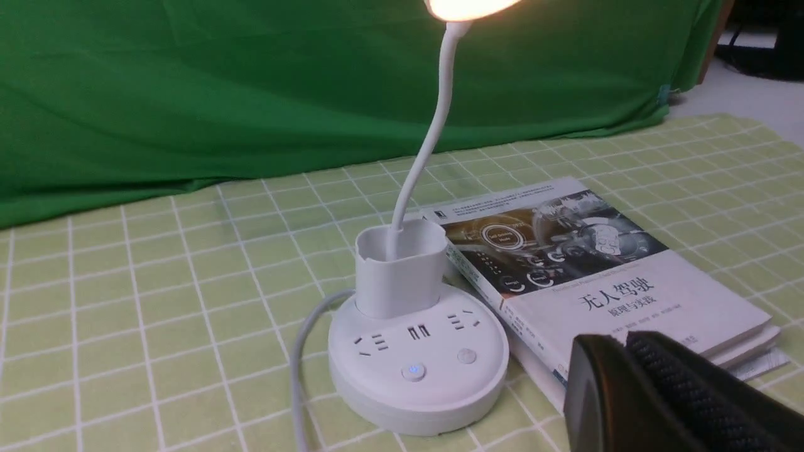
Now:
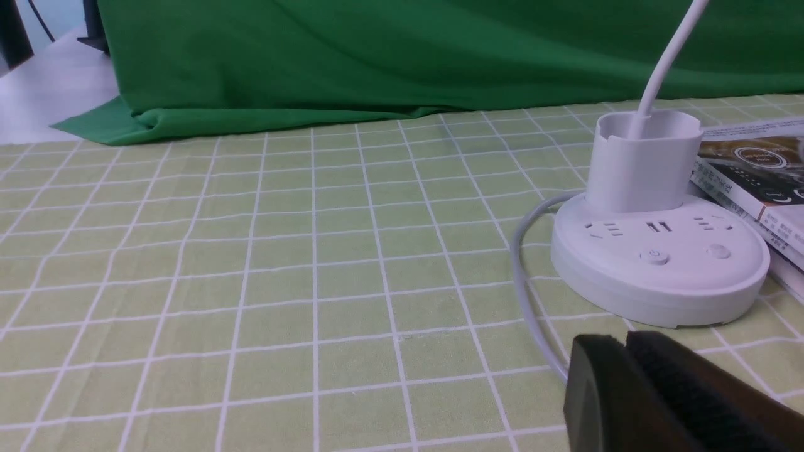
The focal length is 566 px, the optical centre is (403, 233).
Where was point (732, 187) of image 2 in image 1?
[479, 277]
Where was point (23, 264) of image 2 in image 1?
out of view
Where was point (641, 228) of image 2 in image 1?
[403, 336]
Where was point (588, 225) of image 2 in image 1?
[357, 339]
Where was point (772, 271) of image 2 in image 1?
[514, 355]
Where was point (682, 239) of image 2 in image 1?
[437, 345]
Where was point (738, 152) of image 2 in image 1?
[486, 232]
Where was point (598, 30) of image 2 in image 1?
[366, 97]
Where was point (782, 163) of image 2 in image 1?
[520, 242]
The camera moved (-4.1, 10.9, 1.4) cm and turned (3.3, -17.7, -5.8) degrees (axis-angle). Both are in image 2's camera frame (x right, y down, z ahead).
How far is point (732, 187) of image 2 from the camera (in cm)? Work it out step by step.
Match in image 1: (479, 277)
Lens distortion: small
Corrected for the turn = (479, 277) rotated by (-3.3, 17.7, 5.8) degrees = (665, 334)
Shift in y = 334 - 187 = 147 px
Pixels from centre = 334 - 233 = 101 px
Depth = (focal length * move down - pixels from centre * move ahead) / shift = (566 * 10.9 - 101 * 1.4) / 147 = (6169.4 - 141.4) / 147 = 6028 / 147 = 41.0 cm
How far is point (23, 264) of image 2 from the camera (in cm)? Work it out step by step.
Match in image 1: out of view, so can't triangulate
Depth ~ 40.9 cm
